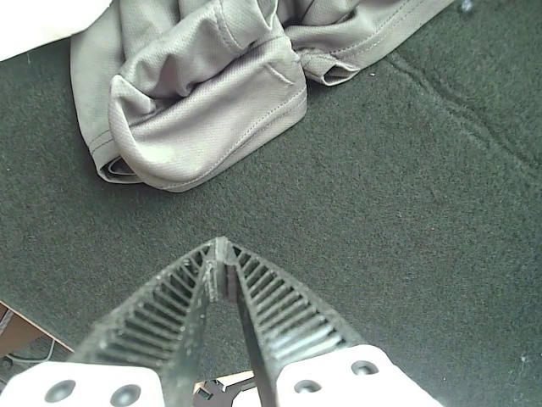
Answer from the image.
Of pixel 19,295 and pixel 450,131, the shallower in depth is pixel 450,131.
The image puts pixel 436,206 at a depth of 24.2 cm.
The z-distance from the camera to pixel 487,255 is 24.2 cm.
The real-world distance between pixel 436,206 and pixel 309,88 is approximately 10.8 cm.
